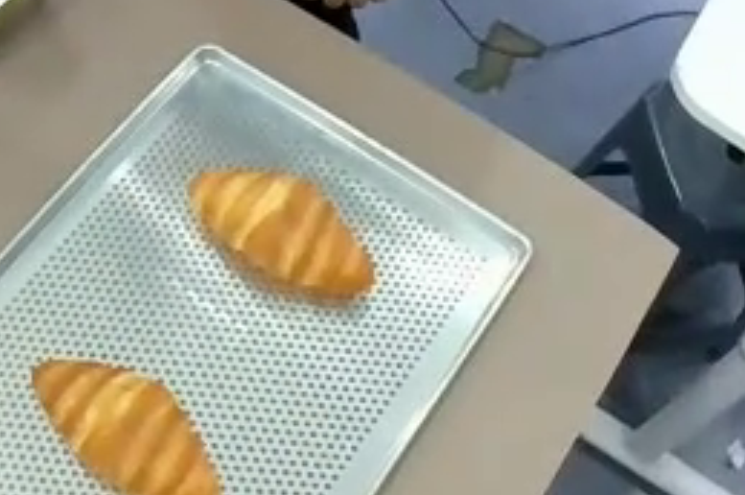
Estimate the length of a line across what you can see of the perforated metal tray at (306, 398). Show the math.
True size ~ 30.7 cm
Edges: (23, 233), (378, 484)
Apparent size = sqrt((378 - 23)**2 + (484 - 233)**2) = 435 px
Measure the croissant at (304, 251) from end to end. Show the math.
True size ~ 12.6 cm
Edges: (223, 170), (351, 298)
Apparent size = sqrt((351 - 223)**2 + (298 - 170)**2) = 181 px
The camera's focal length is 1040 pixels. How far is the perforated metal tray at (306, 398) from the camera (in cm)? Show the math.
Depth = focal length * true size / apparent size = 1040 * 30.7 / 435 = 73.4 cm
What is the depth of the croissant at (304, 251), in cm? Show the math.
Depth = focal length * true size / apparent size = 1040 * 12.6 / 181 = 72.4 cm
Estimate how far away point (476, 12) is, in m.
2.02
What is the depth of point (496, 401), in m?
0.72
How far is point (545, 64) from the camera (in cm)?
199.1
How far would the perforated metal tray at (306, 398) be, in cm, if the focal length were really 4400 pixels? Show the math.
Depth = focal length * true size / apparent size = 4400 * 30.7 / 435 = 310.5 cm
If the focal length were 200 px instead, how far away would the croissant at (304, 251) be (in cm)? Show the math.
Depth = focal length * true size / apparent size = 200 * 12.6 / 181 = 13.9 cm
